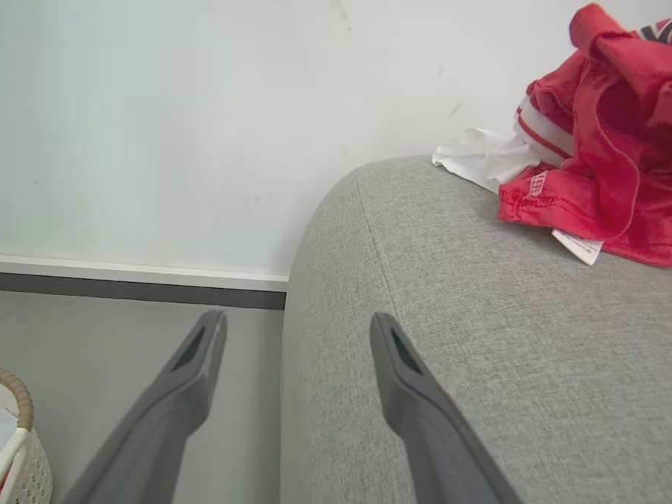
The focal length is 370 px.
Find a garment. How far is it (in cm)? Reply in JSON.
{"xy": [651, 118], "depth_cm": 15.9}
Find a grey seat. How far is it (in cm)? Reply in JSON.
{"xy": [604, 364], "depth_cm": 14.2}
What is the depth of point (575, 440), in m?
0.123
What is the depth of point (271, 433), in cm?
47.0
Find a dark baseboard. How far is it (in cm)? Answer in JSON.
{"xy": [204, 297], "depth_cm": 60.2}
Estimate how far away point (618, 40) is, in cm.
15.6
